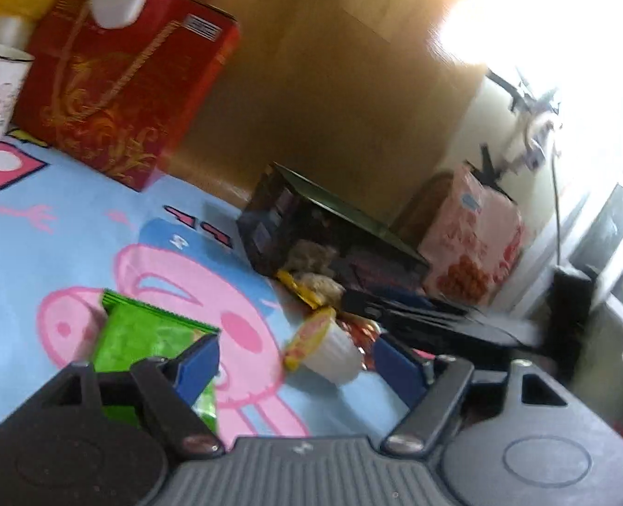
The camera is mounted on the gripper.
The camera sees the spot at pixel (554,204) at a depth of 682 mm.
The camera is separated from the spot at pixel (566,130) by 583 mm.
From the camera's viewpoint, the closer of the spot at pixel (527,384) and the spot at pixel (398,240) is the spot at pixel (527,384).
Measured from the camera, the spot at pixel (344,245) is 332 mm away.
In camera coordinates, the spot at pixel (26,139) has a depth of 245 mm.
